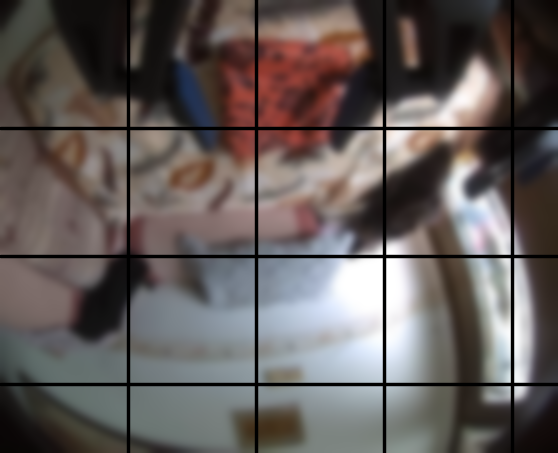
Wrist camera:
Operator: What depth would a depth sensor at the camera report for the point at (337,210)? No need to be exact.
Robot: Approx. 84 cm.
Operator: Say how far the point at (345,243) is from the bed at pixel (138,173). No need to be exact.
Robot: Approx. 75 cm.
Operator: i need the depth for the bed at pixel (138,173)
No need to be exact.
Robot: Approx. 54 cm.
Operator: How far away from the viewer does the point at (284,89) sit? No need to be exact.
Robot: Approx. 35 cm.
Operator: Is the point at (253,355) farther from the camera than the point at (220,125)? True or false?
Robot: True.
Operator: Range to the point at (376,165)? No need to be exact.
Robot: Approx. 65 cm.
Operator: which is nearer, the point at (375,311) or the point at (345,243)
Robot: The point at (345,243).
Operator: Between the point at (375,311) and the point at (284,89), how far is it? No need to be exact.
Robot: Approx. 114 cm.
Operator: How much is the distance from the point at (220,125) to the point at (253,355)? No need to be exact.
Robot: Approx. 95 cm.
